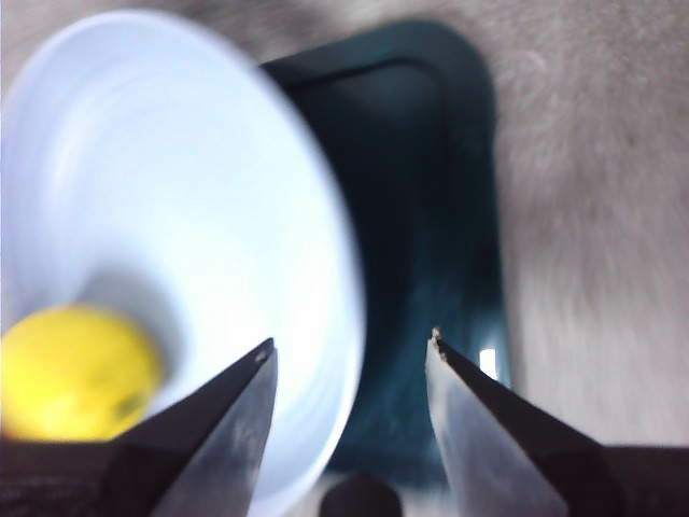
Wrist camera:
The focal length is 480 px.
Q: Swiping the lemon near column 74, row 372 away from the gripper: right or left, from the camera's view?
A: left
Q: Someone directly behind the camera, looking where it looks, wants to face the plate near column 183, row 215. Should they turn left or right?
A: left
